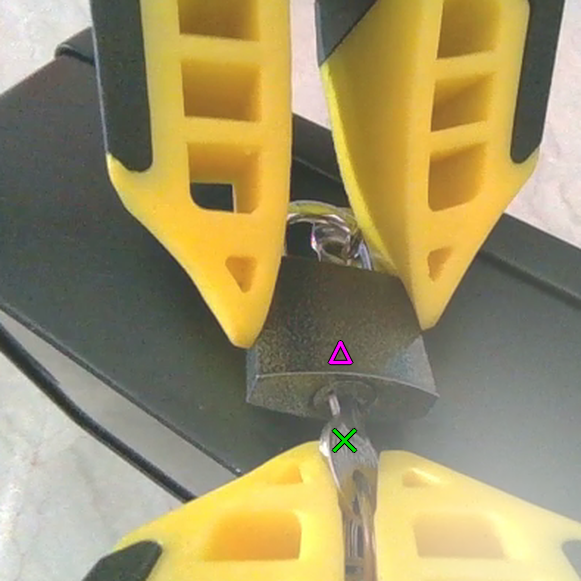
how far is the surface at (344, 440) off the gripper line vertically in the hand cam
up 0.011 m
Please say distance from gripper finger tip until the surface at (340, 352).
0.021 m
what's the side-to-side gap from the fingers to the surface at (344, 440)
left 0.002 m
